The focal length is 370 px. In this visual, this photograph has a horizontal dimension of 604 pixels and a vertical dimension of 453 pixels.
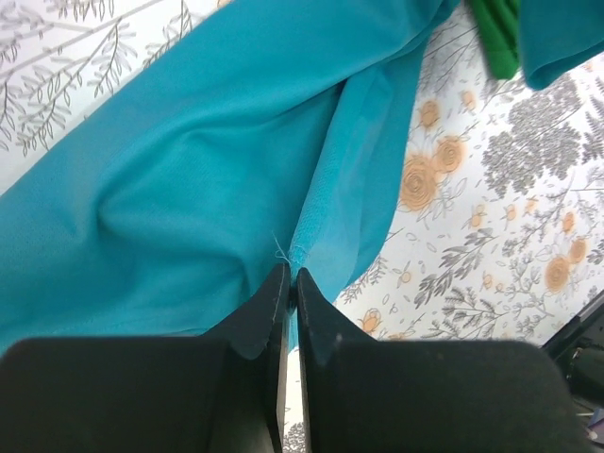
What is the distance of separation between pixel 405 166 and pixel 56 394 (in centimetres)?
29.0

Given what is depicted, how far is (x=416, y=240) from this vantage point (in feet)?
1.000

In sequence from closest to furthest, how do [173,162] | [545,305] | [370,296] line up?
1. [173,162]
2. [370,296]
3. [545,305]

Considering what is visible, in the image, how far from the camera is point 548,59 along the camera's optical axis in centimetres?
21.8

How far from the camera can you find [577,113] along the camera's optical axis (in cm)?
37.4

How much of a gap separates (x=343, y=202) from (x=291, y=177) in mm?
37

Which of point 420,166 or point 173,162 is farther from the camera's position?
point 420,166

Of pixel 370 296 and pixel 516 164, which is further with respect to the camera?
pixel 516 164

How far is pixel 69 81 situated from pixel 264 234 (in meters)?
0.132

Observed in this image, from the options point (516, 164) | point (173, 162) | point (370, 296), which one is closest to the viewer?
point (173, 162)

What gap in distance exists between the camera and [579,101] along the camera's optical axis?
14.70 inches

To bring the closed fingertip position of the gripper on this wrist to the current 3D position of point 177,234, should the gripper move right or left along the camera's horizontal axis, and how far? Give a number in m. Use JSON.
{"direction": "left", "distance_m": 0.061}

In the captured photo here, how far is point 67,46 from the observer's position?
0.193 m

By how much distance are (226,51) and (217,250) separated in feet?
0.365

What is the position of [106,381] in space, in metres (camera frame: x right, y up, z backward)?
(-0.016, -0.013, -0.031)

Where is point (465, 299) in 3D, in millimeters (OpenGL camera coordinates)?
(157, -64, -337)

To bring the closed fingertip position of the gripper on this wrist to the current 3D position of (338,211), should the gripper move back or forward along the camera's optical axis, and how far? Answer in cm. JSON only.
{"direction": "forward", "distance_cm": 5.3}

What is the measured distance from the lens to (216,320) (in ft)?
0.697

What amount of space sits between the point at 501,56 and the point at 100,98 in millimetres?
304

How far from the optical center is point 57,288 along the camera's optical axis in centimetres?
18.6

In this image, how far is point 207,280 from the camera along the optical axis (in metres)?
0.210

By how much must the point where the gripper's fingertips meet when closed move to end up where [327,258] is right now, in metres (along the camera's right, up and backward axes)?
(0.018, 0.004, -0.036)

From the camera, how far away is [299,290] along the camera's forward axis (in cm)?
11.5

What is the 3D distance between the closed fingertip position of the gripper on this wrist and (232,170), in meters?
0.089

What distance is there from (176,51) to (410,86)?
0.520 ft

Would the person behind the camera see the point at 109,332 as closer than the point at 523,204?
Yes

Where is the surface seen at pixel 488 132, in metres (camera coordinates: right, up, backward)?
(0.172, 0.086, -0.325)
